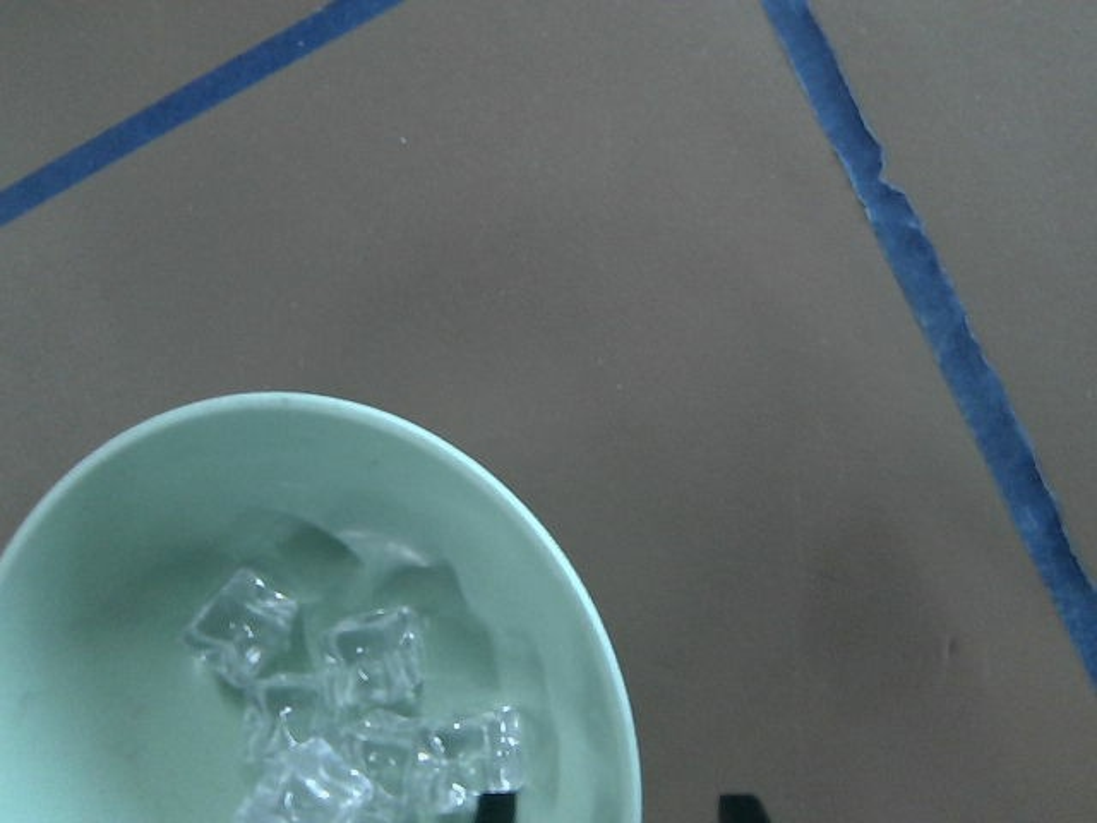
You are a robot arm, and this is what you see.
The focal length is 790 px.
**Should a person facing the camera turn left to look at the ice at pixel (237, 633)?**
no

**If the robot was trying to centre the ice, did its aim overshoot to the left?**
no

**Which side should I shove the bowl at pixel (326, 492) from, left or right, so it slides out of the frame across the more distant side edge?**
left

